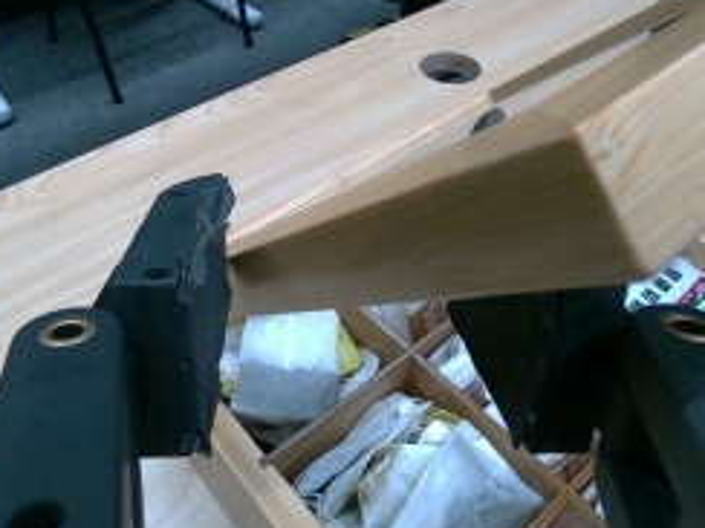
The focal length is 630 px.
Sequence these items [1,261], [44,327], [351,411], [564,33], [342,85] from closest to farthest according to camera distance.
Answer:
[44,327], [351,411], [1,261], [342,85], [564,33]

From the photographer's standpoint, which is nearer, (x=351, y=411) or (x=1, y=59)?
(x=351, y=411)

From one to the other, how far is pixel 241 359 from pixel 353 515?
0.07m

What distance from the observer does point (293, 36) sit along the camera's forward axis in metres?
1.85

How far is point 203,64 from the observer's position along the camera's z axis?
173.6 centimetres

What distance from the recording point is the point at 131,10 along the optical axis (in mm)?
1934

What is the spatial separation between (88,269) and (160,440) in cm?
30.0

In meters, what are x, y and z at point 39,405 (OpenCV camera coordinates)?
(-0.032, 0.014, 0.061)

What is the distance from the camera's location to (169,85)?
5.465ft

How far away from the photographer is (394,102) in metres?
0.48

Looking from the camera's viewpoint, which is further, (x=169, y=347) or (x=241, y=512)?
(x=241, y=512)

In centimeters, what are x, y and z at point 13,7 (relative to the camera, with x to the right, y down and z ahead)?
(-108.7, -82.3, 188.7)

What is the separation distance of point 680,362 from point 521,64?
1.623 ft

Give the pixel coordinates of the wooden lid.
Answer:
(613, 168)

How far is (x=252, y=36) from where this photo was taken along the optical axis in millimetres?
1847

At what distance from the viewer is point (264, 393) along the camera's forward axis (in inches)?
9.20

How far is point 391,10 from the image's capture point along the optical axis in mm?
1978

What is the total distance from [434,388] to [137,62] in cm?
175.3
